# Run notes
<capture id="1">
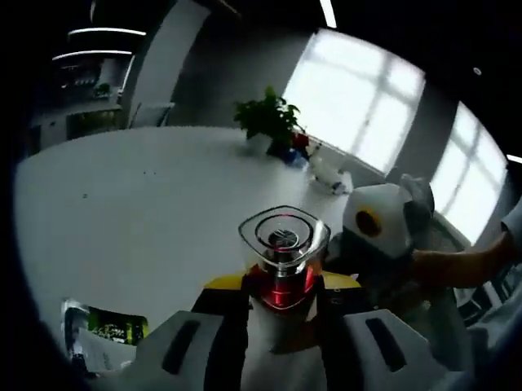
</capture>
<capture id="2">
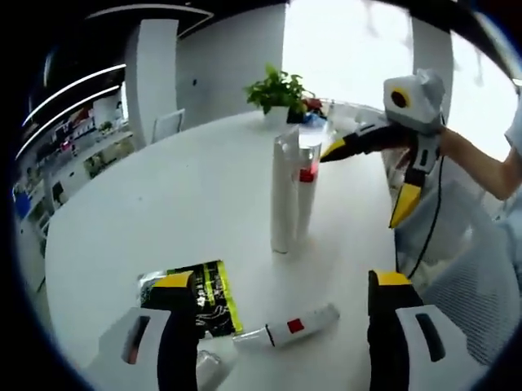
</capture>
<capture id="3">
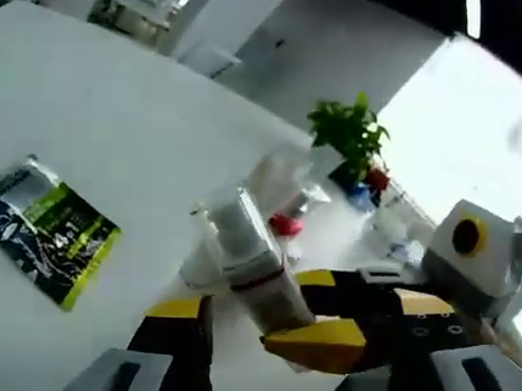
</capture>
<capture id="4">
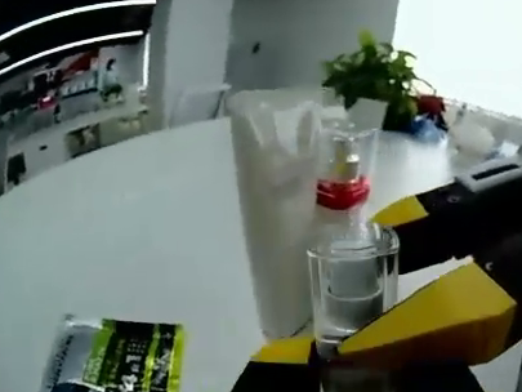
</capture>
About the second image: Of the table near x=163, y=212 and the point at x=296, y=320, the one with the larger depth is the table near x=163, y=212.
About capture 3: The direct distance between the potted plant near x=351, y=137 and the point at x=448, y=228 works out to 0.85 meters.
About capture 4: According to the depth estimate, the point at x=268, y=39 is 2.84 meters from the camera.
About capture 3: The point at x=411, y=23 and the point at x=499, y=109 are 1.38 meters apart.
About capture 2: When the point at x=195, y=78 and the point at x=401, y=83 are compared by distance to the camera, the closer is the point at x=401, y=83.
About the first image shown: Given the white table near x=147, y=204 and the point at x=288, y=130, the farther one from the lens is the point at x=288, y=130.
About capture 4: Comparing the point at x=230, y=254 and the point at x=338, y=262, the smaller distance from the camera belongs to the point at x=338, y=262.
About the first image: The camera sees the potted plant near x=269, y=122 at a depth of 0.81 meters.
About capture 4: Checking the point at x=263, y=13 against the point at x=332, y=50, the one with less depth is the point at x=332, y=50.
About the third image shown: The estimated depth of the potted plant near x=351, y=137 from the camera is 0.93 meters.
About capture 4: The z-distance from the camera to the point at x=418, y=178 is 0.52 meters.
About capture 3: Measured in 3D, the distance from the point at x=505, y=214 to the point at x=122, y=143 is 2.67 meters.
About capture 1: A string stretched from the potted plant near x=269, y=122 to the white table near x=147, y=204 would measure 0.70 meters.
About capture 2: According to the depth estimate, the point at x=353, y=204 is 0.37 meters from the camera.
